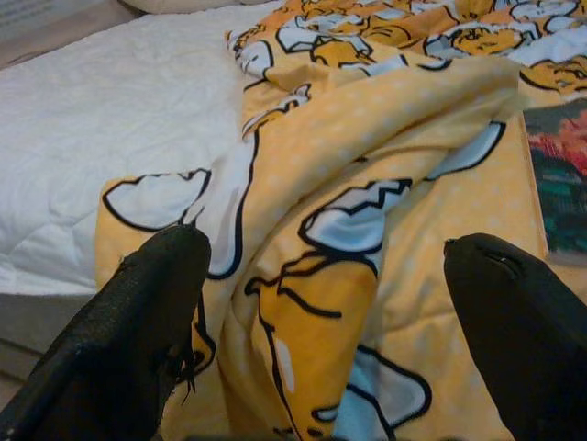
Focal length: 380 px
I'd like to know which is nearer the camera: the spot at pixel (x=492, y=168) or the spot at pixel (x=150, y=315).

spot at pixel (x=150, y=315)

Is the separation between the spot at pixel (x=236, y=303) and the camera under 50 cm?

yes

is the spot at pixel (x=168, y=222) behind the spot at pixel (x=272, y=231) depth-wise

yes

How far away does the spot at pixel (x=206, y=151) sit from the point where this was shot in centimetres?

48.8

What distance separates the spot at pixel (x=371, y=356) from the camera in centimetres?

29.1

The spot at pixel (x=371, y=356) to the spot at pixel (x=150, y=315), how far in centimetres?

25.5

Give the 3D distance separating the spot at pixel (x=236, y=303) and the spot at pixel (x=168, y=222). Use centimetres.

11.0

